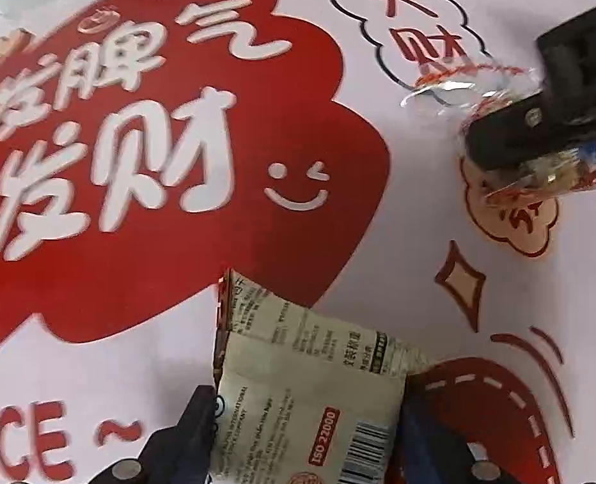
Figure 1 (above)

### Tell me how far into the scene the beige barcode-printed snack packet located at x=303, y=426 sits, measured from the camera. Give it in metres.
0.101

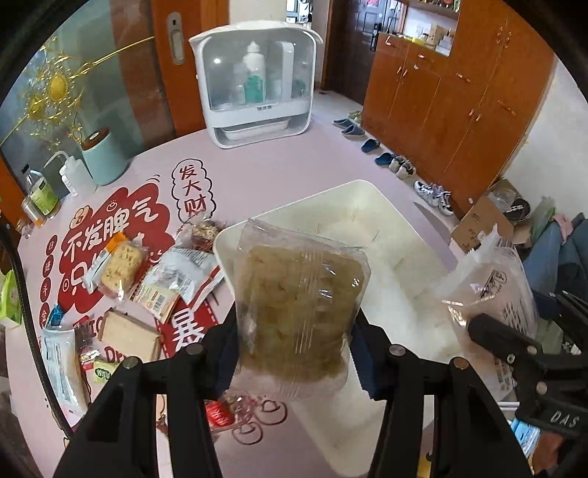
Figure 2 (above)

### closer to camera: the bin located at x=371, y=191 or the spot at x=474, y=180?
bin located at x=371, y=191

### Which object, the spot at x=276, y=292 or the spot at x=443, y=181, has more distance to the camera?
spot at x=443, y=181

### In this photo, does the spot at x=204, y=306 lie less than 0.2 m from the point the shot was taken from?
no

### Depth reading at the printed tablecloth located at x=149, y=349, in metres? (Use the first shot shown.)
0.131

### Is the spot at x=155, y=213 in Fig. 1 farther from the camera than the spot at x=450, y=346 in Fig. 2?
no

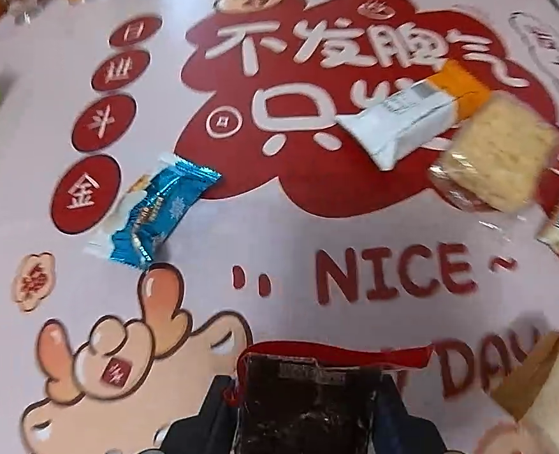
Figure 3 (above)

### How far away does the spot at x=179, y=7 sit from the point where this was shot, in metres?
0.358

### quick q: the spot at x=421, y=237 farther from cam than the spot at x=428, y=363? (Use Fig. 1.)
yes

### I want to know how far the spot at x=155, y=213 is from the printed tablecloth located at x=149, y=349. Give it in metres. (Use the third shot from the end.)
0.056

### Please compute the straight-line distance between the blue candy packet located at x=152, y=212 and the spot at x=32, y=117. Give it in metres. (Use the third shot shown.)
0.200

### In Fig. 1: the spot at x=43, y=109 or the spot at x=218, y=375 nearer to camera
spot at x=218, y=375

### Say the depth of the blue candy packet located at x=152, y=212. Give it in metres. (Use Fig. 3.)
0.201

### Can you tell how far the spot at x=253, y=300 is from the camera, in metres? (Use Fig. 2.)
0.086

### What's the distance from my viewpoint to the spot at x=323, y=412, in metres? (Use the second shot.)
0.228

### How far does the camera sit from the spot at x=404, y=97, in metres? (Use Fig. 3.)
0.248

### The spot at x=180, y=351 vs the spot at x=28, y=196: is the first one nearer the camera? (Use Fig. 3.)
yes

